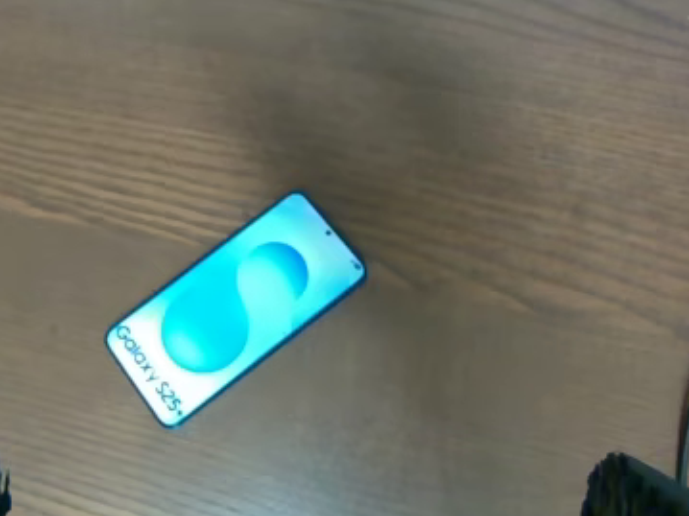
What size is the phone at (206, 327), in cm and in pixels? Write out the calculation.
Actual span ~ 15.8 cm
Endpoints: (134, 383), (335, 228)
Apparent span = sqrt((335 - 134)**2 + (383 - 228)**2) = 254 px
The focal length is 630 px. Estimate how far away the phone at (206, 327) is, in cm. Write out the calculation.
Depth = focal length * actual span / apparent span = 630 * 15.8 / 254 = 39.2 cm
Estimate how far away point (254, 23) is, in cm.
45.1
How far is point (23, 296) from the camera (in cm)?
41.0
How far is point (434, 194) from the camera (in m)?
0.410
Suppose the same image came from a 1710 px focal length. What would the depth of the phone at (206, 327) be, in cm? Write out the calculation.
Depth = focal length * actual span / apparent span = 1710 * 15.8 / 254 = 106.4 cm
